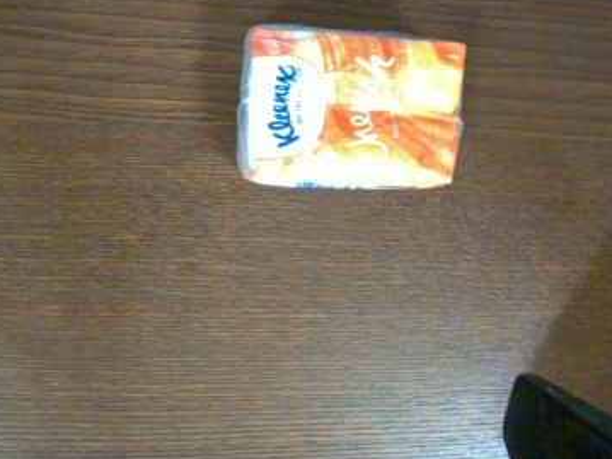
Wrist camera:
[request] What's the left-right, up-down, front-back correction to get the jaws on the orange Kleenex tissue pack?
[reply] Right by 0.040 m; up by 0.016 m; forward by 0.113 m.
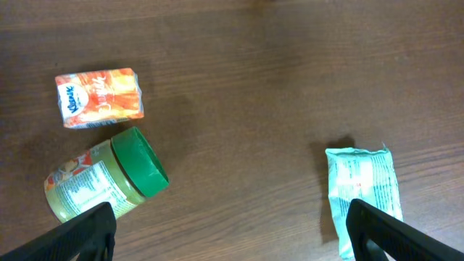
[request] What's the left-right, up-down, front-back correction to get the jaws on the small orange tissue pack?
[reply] Left by 0.135 m; up by 0.001 m; forward by 0.158 m.
